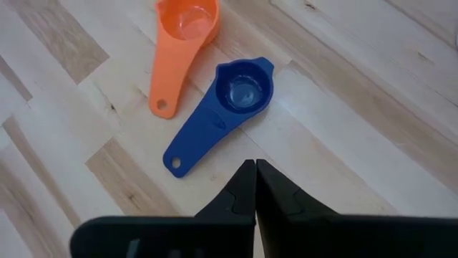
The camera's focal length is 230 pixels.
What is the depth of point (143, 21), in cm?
25.6
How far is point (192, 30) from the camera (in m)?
0.226
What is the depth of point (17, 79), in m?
0.256
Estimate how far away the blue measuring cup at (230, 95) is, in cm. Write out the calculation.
Actual size ~ 12.4 cm
Edge pixels: (166, 150), (270, 62)
Apparent size = sqrt((270 - 166)**2 + (150 - 62)**2) = 136 px
Depth = focal length * actual size / apparent size = 230 * 12.4 / 136 = 21.0 cm
